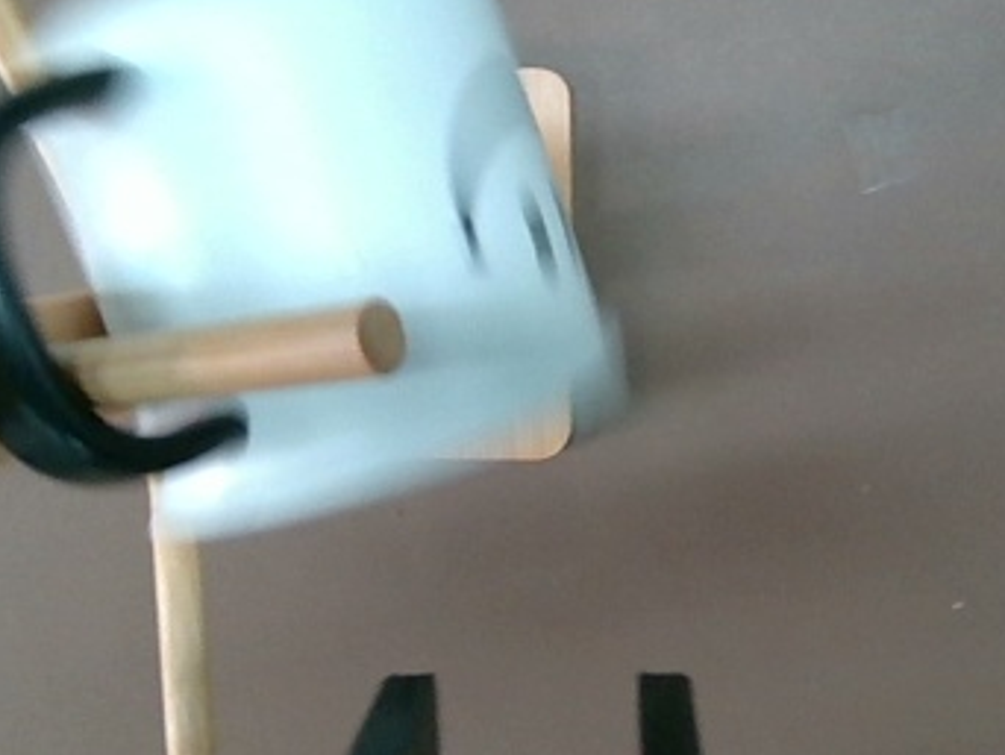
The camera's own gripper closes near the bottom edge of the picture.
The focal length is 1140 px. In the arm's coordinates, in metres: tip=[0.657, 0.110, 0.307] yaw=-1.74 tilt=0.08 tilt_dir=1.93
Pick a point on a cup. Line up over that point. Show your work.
Cup: pixel (292, 224)
Spot straight below the gripper: (638, 361)
Offset right in the image ≈ -0.037 m
Offset up in the image ≈ 0.074 m
Image right, in the arm's axes = (cos(yaw), sin(yaw)) = (cos(-1.74), sin(-1.74)) = (-0.168, -0.986)
Image up, in the arm's axes = (-sin(yaw), cos(yaw)) = (0.986, -0.168)
Move = offset right * image right + offset up * image up = -0.037 * (-0.168, -0.986) + 0.074 * (0.986, -0.168) = (0.079, 0.024) m
Goal = tip + move = (0.657, 0.110) + (0.079, 0.024) = (0.736, 0.134) m
Distance to move = sqrt(0.079^2 + 0.024^2) = 0.083 m
Lined up already (within 0.02 m)? 0.083 >= 0.02, so no
